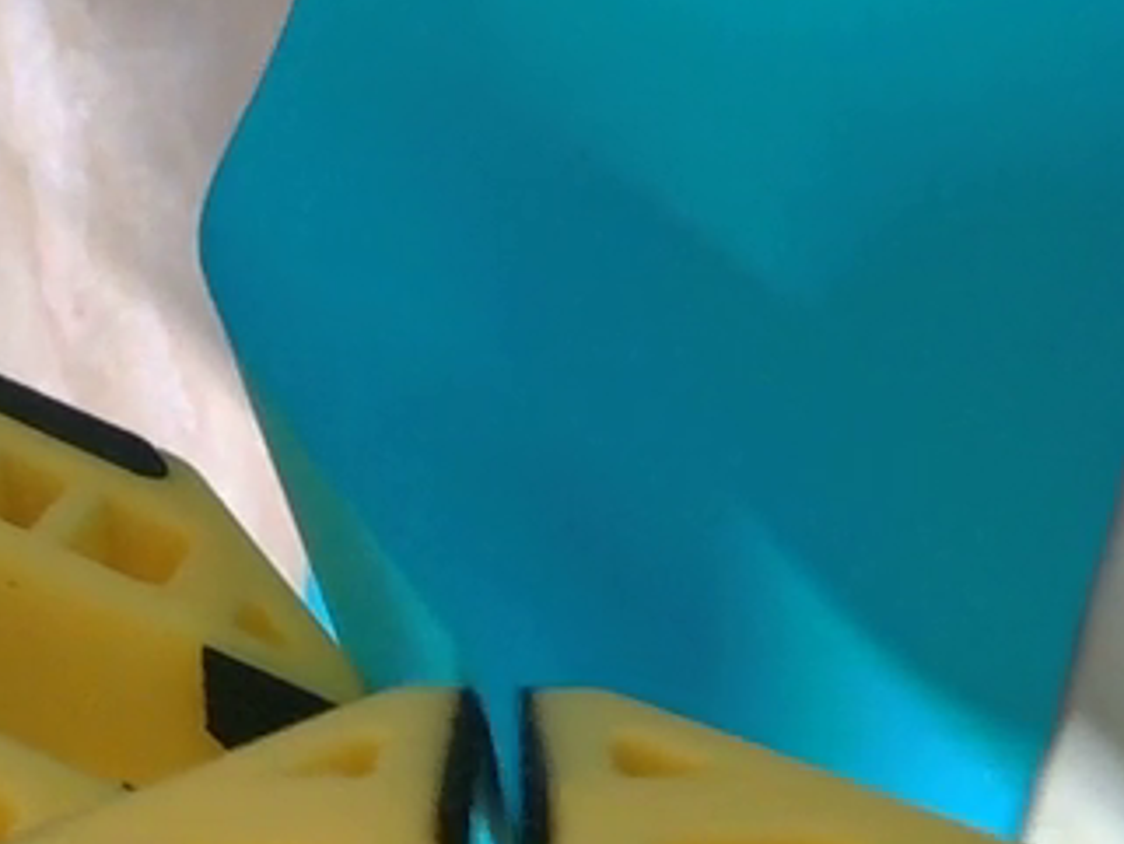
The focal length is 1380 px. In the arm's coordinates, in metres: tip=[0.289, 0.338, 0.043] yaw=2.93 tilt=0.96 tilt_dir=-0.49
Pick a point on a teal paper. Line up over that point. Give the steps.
Teal paper: pixel (712, 173)
Where the gripper would land: (808, 618)
Offset right in the picture ≈ -0.013 m
Offset up in the picture ≈ 0.035 m
Picture right, in the arm's axes = (cos(yaw), sin(yaw)) = (cos(2.93), sin(2.93)) = (-0.978, 0.210)
Picture up, in the arm's axes = (-sin(yaw), cos(yaw)) = (-0.210, -0.978)
Move = offset right * picture right + offset up * picture up = -0.013 * (-0.978, 0.210) + 0.035 * (-0.210, -0.978) = (0.005, -0.037) m
Goal = tip + move = (0.289, 0.338) + (0.005, -0.037) = (0.294, 0.301) m
Distance to move = sqrt(0.005^2 + (-0.037)^2) = 0.037 m
Lined up before the move (within 0.02 m)? 0.037 >= 0.02, so no
